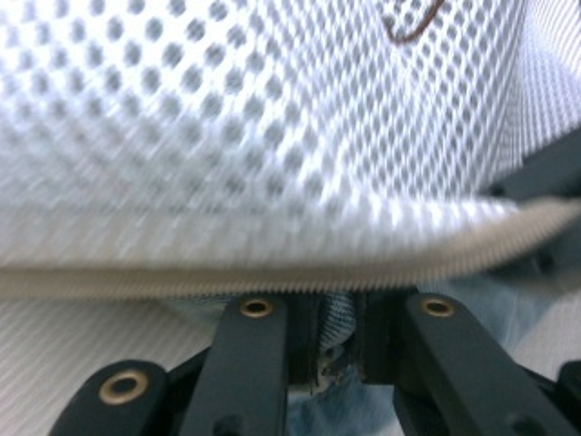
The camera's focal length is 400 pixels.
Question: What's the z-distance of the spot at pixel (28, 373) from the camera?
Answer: Roughly 0.112m

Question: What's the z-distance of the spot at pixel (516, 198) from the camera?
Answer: Roughly 0.076m

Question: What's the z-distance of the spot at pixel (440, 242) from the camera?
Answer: Roughly 0.070m

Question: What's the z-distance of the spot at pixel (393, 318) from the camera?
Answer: Roughly 0.074m

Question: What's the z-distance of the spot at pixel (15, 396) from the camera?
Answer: Roughly 0.110m

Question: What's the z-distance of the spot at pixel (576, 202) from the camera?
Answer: Roughly 0.073m

